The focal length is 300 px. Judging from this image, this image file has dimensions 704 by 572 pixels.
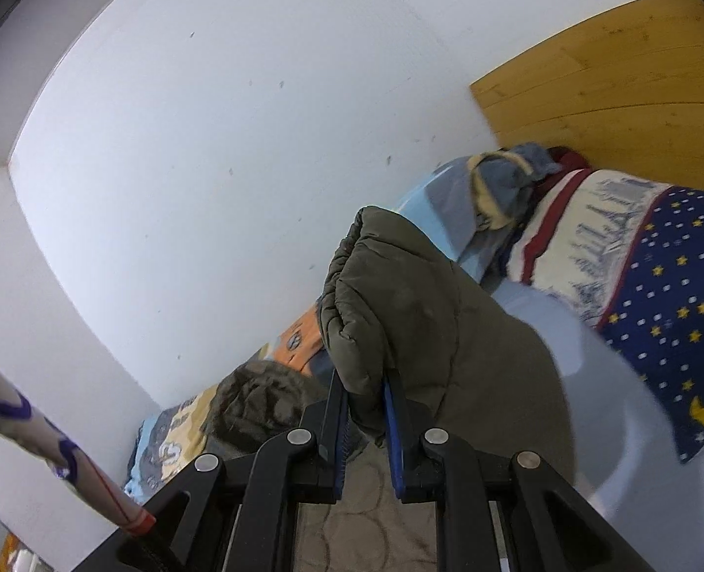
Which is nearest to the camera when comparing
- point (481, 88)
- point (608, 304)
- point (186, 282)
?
point (608, 304)

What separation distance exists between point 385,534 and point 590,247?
1.796 ft

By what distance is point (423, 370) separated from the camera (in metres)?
0.122

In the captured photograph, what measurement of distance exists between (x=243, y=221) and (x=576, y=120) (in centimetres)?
103.4

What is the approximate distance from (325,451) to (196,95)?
1.162 metres

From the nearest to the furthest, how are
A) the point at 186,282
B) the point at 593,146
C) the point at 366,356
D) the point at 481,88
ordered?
the point at 366,356
the point at 593,146
the point at 481,88
the point at 186,282

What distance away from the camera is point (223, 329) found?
106.2 centimetres

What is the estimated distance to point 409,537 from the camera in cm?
24.3

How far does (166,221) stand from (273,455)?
1117mm

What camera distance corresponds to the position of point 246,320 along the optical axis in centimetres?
106.2

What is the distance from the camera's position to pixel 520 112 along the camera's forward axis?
69.0cm

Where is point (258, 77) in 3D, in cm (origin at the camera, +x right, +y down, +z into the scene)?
(-32.4, -71.7, 82.0)

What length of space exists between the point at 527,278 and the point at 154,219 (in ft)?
3.836

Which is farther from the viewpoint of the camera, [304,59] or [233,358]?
[233,358]

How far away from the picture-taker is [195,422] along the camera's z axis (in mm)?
772

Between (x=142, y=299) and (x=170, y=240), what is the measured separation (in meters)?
0.285

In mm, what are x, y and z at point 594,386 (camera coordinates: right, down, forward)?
(326, 132, 293)

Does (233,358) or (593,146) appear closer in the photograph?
(593,146)

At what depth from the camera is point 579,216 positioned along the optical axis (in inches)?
17.79

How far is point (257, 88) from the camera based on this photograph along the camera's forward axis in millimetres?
833

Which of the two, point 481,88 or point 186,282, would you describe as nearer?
point 481,88

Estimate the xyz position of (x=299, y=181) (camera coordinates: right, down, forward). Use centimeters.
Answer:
(-17.4, -34.5, 94.8)

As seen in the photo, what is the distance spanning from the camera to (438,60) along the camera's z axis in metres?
0.849
